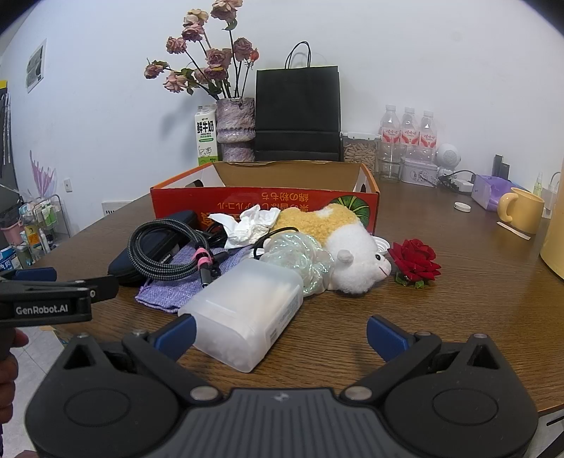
The red artificial flower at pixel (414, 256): which way does the white tissue have to move to get there, right or left?
Answer: right
Pretend the robot grabs the yellow-and-white plush toy and brings it to the frosted white plastic container at pixel (241, 314). Does the gripper carry it left or right in the frame?
Answer: left
The yellow-and-white plush toy is staying where it is; to get the frosted white plastic container at pixel (241, 314) there, must it go farther from the camera or closer to it?
Answer: farther
Can you confirm whether the frosted white plastic container at pixel (241, 314) is narrower than 90 mm?
Answer: yes
Seen from the camera, does the red artificial flower have to move closer or farther to get over to the frosted white plastic container at pixel (241, 314)?
Answer: closer
Using the white tissue as the anchor, which vertical direction in the image is the frosted white plastic container at pixel (241, 314)? Answer up or down.
Answer: down
Given that the red box at pixel (230, 188) won't move, must the yellow-and-white plush toy go left or right to reach it?
Answer: left
